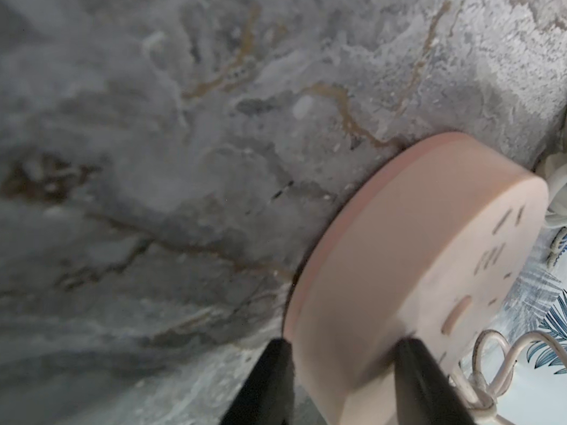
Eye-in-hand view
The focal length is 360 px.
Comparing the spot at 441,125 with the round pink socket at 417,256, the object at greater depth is the spot at 441,125.
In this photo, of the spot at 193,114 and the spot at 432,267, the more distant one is the spot at 432,267.
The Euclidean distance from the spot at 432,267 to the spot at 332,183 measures 3 cm.
